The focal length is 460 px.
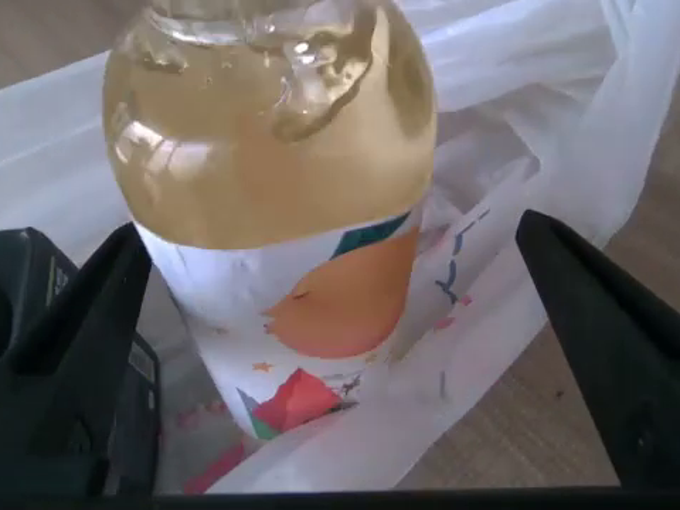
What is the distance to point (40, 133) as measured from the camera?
19.9 cm

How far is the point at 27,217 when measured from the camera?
0.20m

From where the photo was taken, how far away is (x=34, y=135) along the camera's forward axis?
0.648 ft

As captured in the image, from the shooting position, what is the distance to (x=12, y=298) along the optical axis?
118mm

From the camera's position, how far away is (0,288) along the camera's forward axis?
11.8 centimetres
